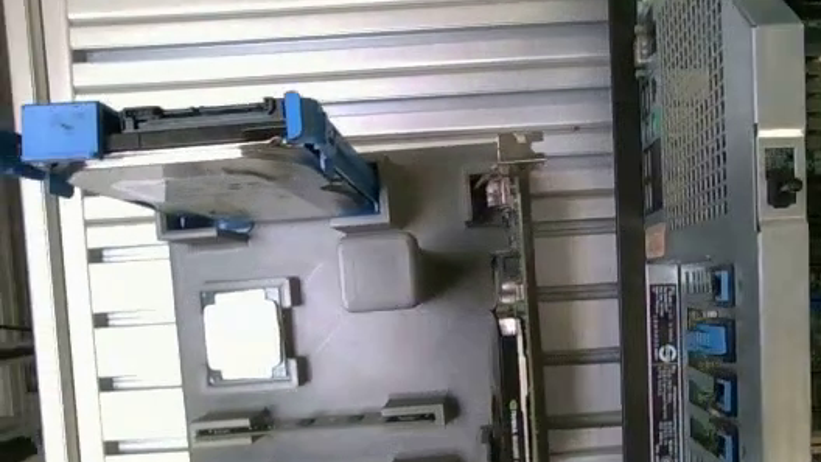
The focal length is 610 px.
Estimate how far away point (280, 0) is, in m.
0.37
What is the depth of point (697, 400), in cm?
33.6
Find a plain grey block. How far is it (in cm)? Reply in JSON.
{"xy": [380, 271], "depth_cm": 22.6}
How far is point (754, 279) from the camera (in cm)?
20.6
